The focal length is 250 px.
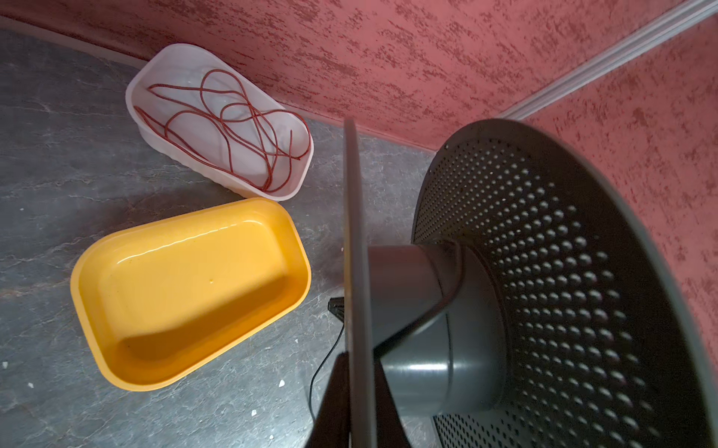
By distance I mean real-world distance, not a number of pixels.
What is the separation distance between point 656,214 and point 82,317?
3.086 ft

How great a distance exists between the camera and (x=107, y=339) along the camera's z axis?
10.71 inches

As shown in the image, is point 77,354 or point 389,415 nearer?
point 389,415

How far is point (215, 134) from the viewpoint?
0.422 m

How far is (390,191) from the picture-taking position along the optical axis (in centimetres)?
66.4

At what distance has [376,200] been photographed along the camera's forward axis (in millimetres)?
623

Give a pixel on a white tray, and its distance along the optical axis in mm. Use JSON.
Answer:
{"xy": [140, 89], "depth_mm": 330}

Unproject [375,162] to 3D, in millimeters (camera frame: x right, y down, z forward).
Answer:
(51, -147, 659)

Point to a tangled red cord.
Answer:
(233, 128)

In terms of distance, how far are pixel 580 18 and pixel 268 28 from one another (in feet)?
1.840

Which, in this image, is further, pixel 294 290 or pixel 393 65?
pixel 393 65

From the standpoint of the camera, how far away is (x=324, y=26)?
0.398 metres

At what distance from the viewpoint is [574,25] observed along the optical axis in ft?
1.580

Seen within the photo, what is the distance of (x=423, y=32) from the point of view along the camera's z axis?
436 millimetres

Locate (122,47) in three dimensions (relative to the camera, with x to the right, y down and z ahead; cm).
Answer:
(-35.0, -24.6, 37.8)

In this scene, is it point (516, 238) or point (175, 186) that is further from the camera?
point (175, 186)

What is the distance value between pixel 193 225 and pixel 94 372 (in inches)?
7.10

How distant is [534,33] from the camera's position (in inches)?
18.97

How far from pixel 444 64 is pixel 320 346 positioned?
56.6 centimetres
